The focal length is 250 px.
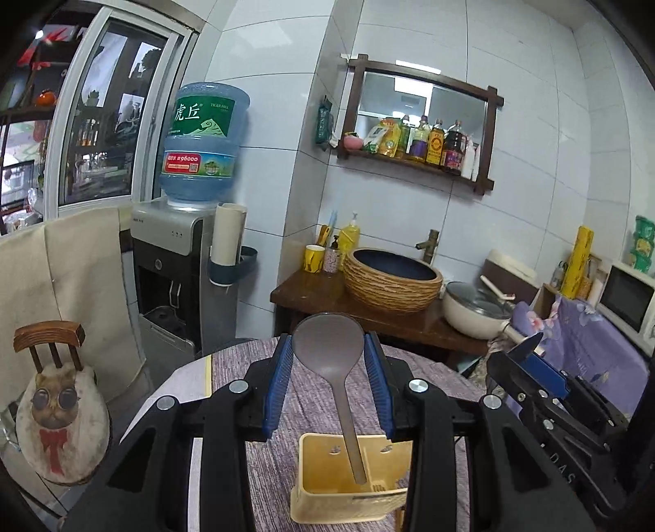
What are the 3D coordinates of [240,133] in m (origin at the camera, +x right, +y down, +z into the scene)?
(-0.284, -0.461, 0.689)

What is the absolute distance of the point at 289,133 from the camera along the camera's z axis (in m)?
0.722

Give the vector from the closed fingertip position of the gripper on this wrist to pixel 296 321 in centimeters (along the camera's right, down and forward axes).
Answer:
(-11.2, 12.8, 73.7)

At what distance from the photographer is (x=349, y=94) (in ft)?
3.130

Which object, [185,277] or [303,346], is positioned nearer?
[303,346]

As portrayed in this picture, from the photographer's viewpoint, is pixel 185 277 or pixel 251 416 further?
pixel 185 277

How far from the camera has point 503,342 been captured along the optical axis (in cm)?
70.9

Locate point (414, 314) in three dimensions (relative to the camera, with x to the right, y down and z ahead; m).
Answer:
(0.311, 0.140, 0.859)

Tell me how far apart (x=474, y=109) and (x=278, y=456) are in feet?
4.661

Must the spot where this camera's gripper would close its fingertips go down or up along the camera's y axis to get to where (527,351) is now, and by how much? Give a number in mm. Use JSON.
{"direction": "down", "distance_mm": 20}

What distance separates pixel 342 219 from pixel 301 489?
1.106 metres

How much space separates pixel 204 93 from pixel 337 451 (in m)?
0.840

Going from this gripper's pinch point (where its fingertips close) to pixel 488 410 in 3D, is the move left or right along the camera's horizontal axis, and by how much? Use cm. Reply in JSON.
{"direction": "right", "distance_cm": 4.8}

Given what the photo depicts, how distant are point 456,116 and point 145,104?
1286 mm

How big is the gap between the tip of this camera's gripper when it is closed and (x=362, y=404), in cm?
38.1

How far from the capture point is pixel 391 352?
61.8 cm

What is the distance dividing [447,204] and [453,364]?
2.288 feet

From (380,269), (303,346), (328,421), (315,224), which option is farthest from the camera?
(315,224)

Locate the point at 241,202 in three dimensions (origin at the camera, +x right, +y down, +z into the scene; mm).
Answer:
(-307, -258, 829)

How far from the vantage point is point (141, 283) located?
70.7cm

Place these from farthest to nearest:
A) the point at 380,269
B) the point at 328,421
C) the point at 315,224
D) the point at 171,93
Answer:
the point at 315,224 > the point at 380,269 > the point at 171,93 > the point at 328,421

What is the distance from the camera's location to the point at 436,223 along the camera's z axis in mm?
1065

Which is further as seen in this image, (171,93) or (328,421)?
(171,93)

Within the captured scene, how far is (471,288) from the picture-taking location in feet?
2.790

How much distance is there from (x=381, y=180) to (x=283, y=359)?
1110mm

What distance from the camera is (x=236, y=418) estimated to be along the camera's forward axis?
6.1 centimetres

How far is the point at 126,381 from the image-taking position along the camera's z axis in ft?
2.320
